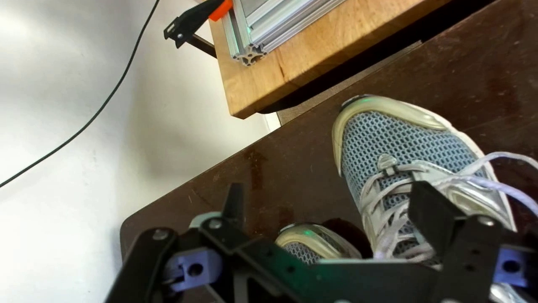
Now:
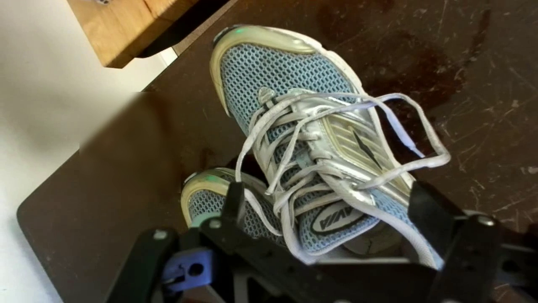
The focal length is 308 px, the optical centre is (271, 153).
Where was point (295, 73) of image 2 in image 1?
[422, 145]
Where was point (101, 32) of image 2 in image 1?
[237, 87]
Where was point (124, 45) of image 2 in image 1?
[252, 100]
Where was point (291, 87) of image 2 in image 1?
[415, 158]
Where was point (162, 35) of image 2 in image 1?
[286, 96]
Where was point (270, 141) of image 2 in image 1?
[385, 208]
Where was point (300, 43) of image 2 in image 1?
[431, 119]
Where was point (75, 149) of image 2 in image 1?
[181, 182]
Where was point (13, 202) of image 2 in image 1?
[122, 214]
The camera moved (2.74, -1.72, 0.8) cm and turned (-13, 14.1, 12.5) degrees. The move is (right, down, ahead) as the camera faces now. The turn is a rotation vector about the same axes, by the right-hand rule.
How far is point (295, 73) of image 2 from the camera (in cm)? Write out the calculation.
Same point in image 1: (422, 145)
Lens distortion: small
With the camera's turn undone = (422, 145) rotated by (13, -14.1, -12.5) degrees = (329, 54)
Parallax in x = 329 - 295 = 34 px
Pixels from centre = 329 - 271 = 58 px
Depth = (focal length * move right - pixels from centre * move ahead) / parallax = (308 * 2.74 - 58 * 0.8) / 34 = (843.92 - 46.4) / 34 = 797.52 / 34 = 23.5 cm
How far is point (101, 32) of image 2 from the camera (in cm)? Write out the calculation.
Same point in image 1: (237, 87)
Lens distortion: small
With the camera's turn undone = (237, 87) rotated by (13, -14.1, -12.5) degrees = (126, 21)
Parallax in x = 126 - 101 = 25 px
Pixels from centre = 126 - 271 = -145 px
Depth = (focal length * move right - pixels from centre * move ahead) / parallax = (308 * 2.74 - (-145) * 0.8) / 25 = (843.92 - (-116)) / 25 = 959.92 / 25 = 38.4 cm
